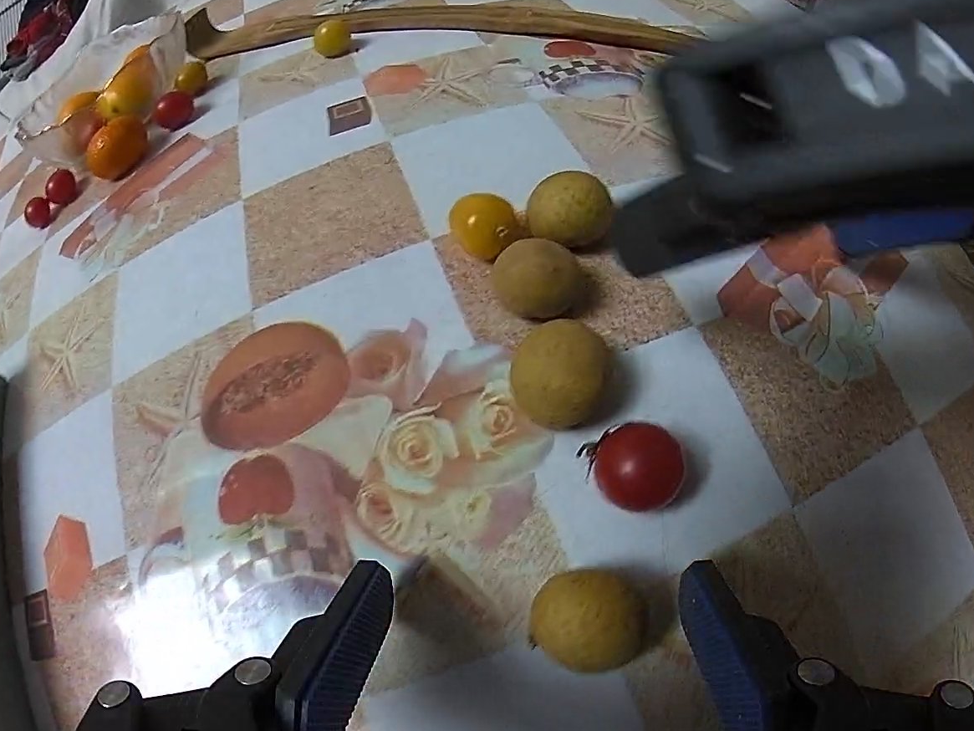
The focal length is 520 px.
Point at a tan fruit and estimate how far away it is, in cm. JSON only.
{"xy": [588, 619], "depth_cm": 10.5}
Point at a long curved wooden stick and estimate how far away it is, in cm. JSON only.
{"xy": [505, 18], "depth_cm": 20.8}
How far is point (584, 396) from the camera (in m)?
0.129
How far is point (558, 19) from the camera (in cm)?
20.8
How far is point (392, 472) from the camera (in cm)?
13.7
